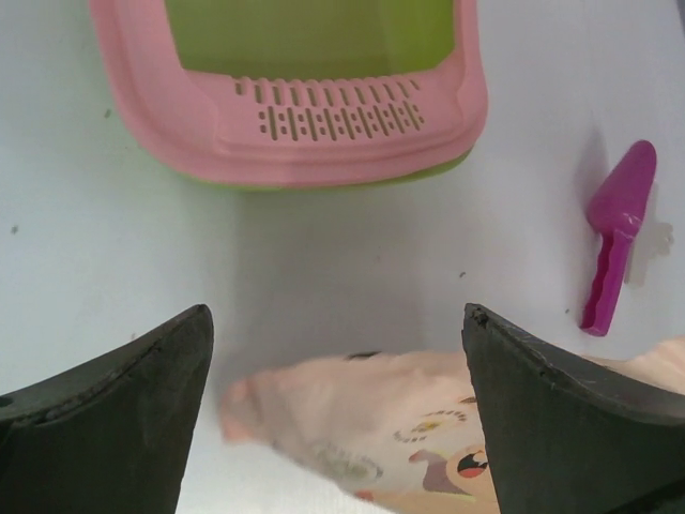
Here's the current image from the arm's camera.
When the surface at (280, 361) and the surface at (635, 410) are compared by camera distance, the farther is the surface at (280, 361).
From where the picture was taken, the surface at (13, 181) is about thirty-one centimetres away.
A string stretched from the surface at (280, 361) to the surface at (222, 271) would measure eight centimetres.
